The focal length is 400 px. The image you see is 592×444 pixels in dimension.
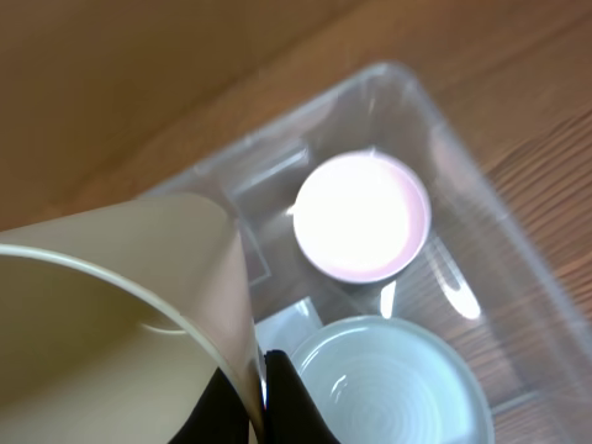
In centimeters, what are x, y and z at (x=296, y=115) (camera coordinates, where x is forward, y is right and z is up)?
(33.4, 0.0, 8.8)

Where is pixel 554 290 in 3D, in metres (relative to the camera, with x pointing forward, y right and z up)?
(0.279, 0.170, -0.045)

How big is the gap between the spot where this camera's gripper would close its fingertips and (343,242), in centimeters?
28.0

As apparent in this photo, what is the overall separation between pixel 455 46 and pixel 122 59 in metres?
0.366

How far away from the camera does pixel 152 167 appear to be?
499 mm

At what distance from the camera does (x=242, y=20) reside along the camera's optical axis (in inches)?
16.74

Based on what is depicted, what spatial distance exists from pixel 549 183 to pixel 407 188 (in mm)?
163

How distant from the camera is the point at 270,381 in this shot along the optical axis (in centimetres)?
7.6

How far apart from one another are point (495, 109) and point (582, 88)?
0.085 metres

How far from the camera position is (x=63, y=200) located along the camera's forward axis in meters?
0.509

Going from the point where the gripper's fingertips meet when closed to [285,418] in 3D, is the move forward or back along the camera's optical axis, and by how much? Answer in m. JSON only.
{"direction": "back", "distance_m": 0.033}

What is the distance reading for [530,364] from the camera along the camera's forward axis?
1.277 ft

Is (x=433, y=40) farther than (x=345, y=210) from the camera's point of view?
Yes

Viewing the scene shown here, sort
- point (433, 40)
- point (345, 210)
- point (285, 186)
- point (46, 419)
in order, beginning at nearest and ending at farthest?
point (46, 419) → point (345, 210) → point (285, 186) → point (433, 40)

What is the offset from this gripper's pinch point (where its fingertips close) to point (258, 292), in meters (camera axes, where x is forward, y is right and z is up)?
(0.347, -0.033, -0.044)

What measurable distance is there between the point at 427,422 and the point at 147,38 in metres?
0.449

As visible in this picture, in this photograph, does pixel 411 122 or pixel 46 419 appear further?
pixel 411 122

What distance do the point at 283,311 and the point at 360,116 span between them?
0.214m

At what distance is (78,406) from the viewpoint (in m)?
0.138

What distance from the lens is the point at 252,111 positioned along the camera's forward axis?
0.494m

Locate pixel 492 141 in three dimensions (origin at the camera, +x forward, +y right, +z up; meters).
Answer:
(0.441, 0.206, 0.085)

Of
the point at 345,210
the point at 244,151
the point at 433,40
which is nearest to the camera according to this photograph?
the point at 244,151

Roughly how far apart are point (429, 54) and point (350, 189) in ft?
0.701

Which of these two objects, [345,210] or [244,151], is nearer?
[244,151]

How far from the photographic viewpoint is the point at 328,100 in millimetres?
333

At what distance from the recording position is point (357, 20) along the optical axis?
1.635 feet

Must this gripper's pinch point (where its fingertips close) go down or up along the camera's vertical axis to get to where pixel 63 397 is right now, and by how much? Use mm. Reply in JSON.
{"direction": "down", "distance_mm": 30}
